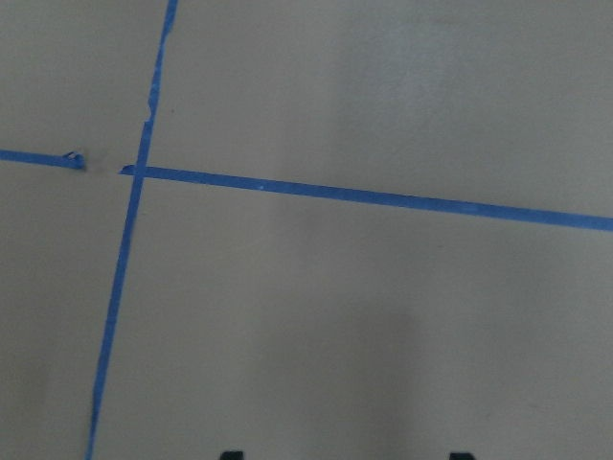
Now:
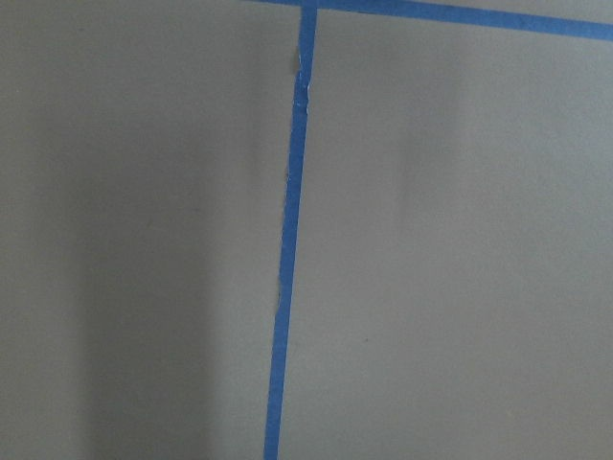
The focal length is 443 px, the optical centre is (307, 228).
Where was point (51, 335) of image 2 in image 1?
out of view
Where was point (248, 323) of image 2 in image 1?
out of view
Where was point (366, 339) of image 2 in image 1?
out of view
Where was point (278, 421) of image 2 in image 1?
out of view
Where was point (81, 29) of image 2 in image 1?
[437, 245]
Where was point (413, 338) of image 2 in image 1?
out of view
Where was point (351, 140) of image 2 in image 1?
out of view
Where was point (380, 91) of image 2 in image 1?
out of view
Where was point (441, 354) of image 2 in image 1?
out of view
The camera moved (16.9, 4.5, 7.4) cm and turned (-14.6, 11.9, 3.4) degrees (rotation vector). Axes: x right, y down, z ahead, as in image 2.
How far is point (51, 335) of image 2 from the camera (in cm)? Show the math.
In image 1: out of view, so can't triangulate
Depth ≈ 30.5 cm
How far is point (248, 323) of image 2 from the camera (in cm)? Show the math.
In image 1: out of view, so can't triangulate
Depth ≈ 31.0 cm
